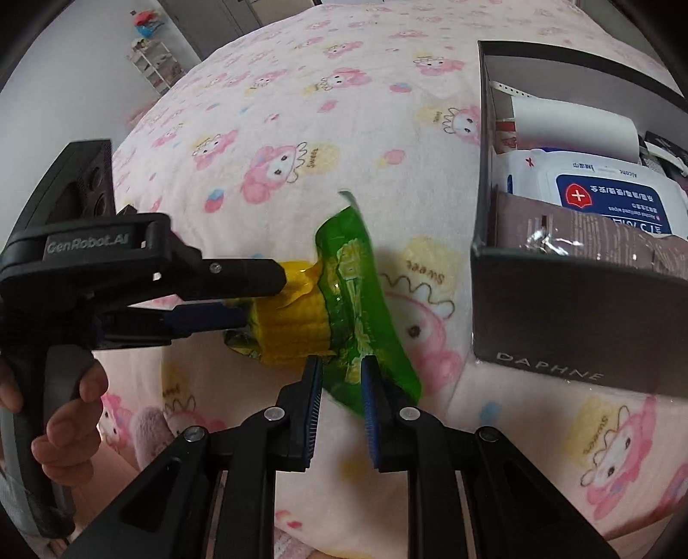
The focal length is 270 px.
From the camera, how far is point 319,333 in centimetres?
13.4

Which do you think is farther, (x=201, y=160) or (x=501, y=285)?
(x=201, y=160)

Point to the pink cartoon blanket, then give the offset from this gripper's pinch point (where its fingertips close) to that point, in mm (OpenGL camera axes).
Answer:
[344, 108], offset (2, 240, -110)

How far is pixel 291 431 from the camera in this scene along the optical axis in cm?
7.2

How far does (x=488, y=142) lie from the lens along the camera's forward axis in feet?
0.254

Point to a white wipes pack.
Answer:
(601, 193)

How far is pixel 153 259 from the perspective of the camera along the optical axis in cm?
6.7

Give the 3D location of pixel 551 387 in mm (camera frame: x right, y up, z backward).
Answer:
(123, -55, -111)

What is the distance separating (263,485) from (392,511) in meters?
0.113

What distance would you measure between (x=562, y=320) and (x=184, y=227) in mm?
304

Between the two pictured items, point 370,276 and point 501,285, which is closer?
point 501,285

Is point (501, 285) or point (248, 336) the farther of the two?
point (248, 336)

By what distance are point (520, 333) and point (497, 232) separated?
41 mm

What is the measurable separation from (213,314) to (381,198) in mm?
136

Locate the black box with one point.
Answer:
(576, 318)

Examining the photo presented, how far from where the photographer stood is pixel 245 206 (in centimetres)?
21.4

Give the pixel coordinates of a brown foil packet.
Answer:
[601, 236]

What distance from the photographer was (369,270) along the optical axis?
121 millimetres

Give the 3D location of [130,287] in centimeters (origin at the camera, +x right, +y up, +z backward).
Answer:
(-8.0, 0.2, -7.8)

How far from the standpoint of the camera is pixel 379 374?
0.326 feet

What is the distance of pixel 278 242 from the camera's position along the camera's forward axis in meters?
0.187

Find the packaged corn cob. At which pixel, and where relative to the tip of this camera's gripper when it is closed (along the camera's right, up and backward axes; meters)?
(301, 327), offset (-0.022, 0.019, -0.005)
